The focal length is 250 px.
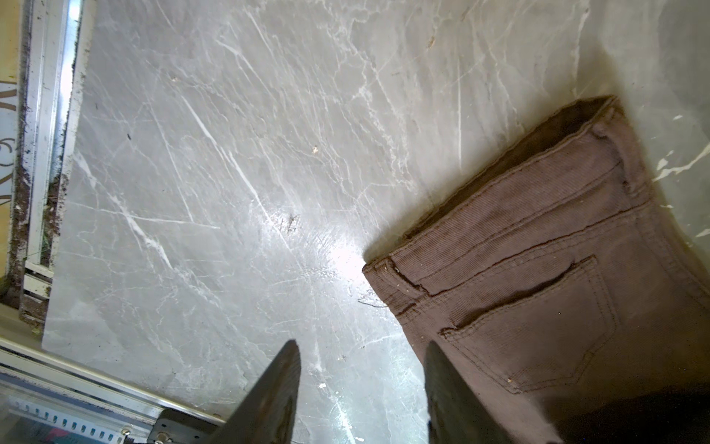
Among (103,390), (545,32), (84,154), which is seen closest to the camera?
(545,32)

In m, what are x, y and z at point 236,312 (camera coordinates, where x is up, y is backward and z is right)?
(-0.086, -0.235, -0.114)

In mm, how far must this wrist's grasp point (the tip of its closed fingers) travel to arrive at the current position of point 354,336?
156

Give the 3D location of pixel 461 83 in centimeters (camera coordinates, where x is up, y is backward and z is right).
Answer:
(7.7, -15.4, 6.5)

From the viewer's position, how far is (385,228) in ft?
0.636

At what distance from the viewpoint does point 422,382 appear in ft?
0.840

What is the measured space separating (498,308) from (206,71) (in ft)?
0.904

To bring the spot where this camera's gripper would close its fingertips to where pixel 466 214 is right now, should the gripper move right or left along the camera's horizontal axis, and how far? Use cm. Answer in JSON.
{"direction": "right", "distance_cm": 7.9}

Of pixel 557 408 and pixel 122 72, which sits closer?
pixel 122 72

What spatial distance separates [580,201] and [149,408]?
0.475 m

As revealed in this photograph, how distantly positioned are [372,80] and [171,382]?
1.181ft

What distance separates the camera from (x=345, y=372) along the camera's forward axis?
25.9 centimetres

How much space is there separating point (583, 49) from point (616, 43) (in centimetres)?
1.8

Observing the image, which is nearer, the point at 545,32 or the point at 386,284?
the point at 545,32

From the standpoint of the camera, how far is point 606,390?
0.239 metres

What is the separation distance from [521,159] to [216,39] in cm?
20.9

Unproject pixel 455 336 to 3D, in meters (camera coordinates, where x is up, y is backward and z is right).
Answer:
(-0.103, -0.226, 0.090)

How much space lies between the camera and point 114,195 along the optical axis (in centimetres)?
19.8

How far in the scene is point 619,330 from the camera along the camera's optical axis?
21.2 centimetres

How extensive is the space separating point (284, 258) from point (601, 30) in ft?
0.814

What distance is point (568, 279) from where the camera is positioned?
19.7cm

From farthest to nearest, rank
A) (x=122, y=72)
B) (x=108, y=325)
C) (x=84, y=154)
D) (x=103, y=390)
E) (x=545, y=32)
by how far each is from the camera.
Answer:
(x=103, y=390) > (x=108, y=325) > (x=84, y=154) > (x=122, y=72) > (x=545, y=32)

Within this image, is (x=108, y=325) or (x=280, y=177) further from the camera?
(x=108, y=325)

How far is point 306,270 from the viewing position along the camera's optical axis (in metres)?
0.213

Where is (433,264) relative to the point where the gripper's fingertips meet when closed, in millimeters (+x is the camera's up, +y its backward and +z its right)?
(15, -100, 60)

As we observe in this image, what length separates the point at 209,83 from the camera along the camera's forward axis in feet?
0.533

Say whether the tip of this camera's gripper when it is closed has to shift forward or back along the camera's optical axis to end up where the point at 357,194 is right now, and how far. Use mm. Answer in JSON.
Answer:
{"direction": "forward", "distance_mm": 89}
